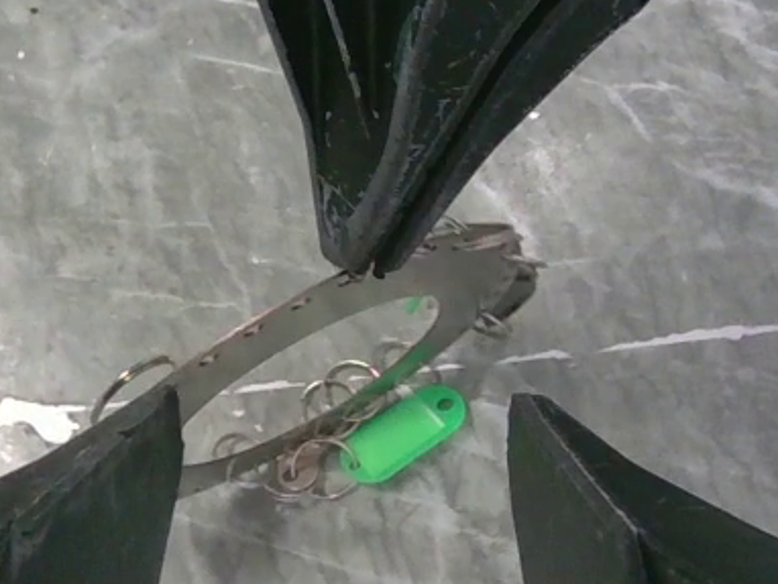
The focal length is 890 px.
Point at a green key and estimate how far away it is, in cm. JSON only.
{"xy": [418, 422], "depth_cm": 30.5}
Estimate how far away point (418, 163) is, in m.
0.148
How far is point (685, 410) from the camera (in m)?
0.325
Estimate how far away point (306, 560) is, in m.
0.302
